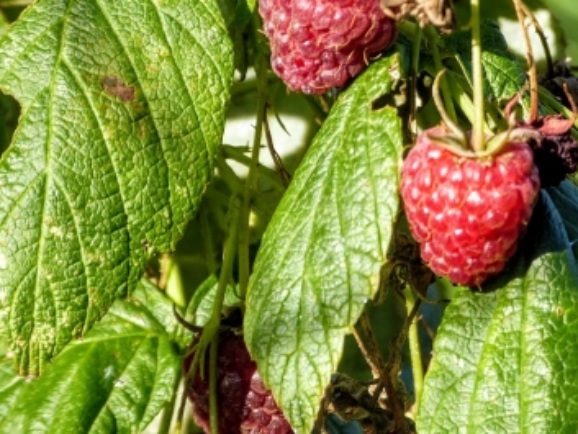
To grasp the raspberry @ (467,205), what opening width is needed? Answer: 0.021 m
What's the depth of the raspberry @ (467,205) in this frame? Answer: 0.253 m
